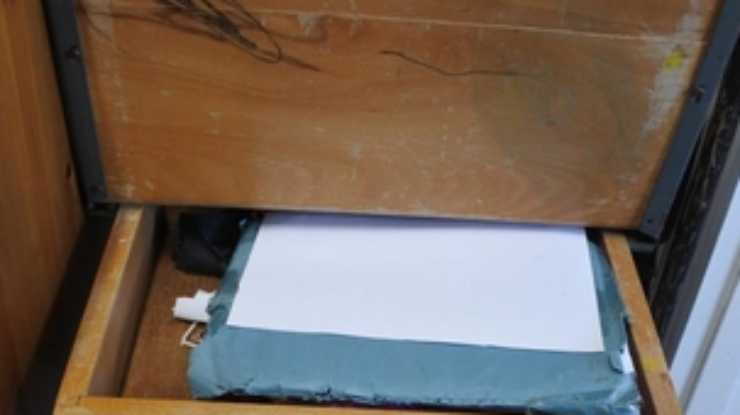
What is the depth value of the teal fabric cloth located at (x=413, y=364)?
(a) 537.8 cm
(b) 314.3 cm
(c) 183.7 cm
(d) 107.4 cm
d

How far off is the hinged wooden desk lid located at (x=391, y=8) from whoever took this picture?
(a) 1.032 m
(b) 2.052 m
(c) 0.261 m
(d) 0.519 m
a

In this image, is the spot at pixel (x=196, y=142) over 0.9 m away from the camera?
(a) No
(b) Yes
b

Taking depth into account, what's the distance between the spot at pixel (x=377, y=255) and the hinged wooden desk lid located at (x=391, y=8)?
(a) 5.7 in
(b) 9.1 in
b

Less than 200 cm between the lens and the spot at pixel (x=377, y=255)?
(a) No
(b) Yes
b

